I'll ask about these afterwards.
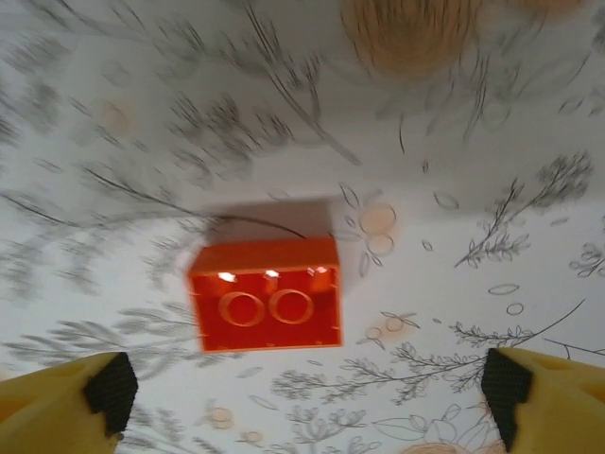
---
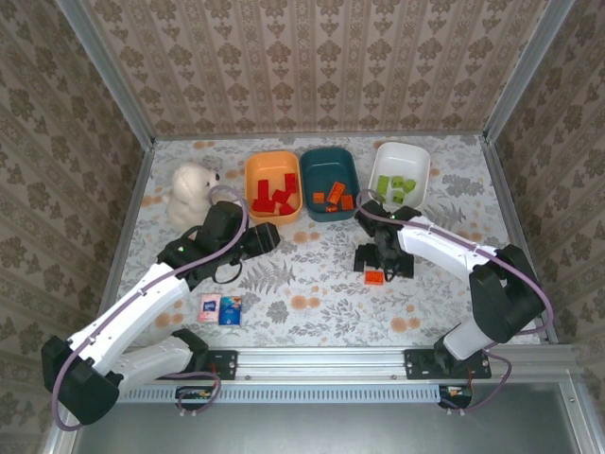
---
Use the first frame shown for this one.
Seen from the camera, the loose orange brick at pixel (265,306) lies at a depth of 0.130 m.
